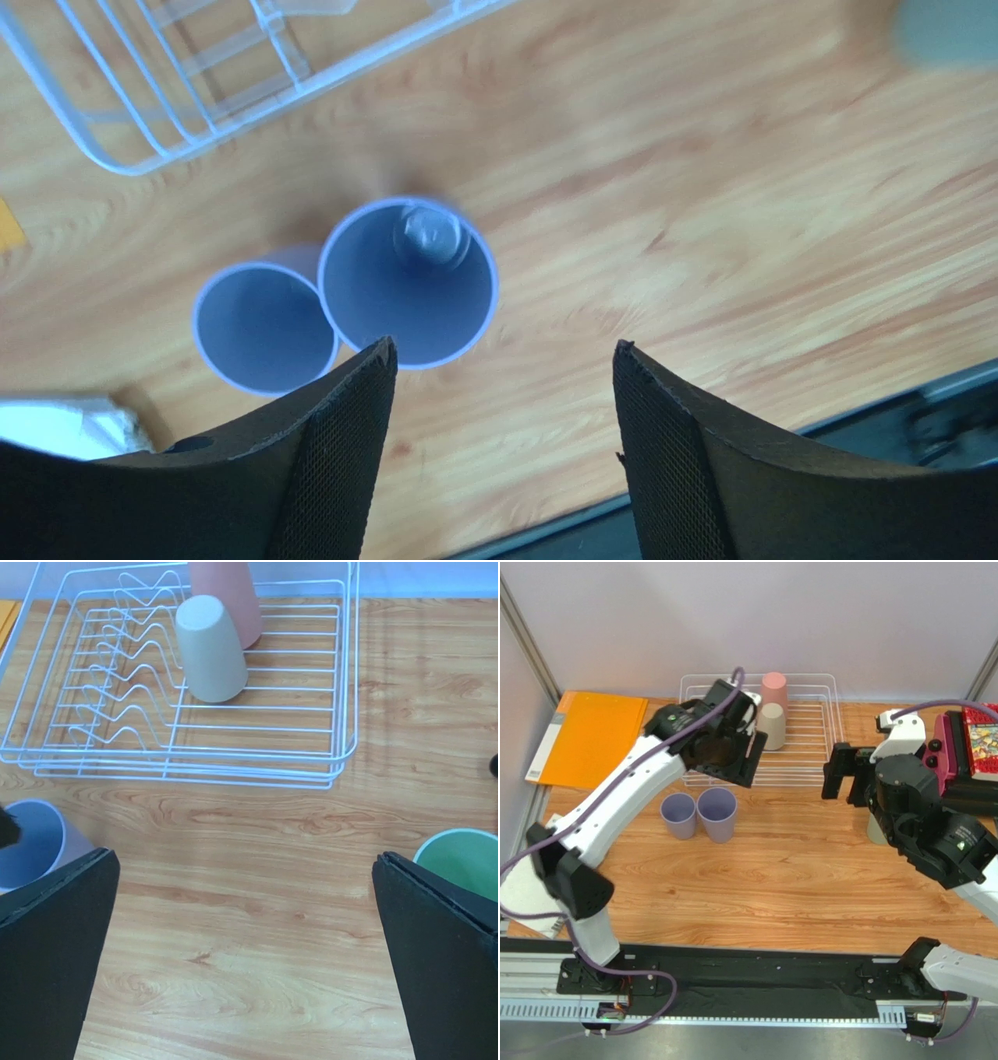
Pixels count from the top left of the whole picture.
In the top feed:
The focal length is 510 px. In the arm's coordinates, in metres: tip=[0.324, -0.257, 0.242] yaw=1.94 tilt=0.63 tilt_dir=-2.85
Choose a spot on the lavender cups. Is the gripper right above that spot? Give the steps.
Lavender cups: at (406, 281)
Going straight down, the gripper lands at: (493, 272)
Error right in the picture ≈ -0.058 m
Error up in the picture ≈ -0.030 m
Picture right, in the arm's axes = (cos(yaw), sin(yaw)) = (cos(1.94), sin(1.94)) = (-0.361, 0.933)
Picture up, in the arm's axes = (-sin(yaw), cos(yaw)) = (-0.933, -0.361)
Move = error right × picture right + error up × picture up = -0.058 × (-0.361, 0.933) + (-0.030) × (-0.933, -0.361) = (0.049, -0.043) m
Goal = tip + move = (0.324, -0.257) + (0.049, -0.043) = (0.373, -0.300) m
Length of the move = √(0.049² + (-0.043)²) = 0.065 m
Lined up (within 0.02 m)? 0.065 ≥ 0.02, so no
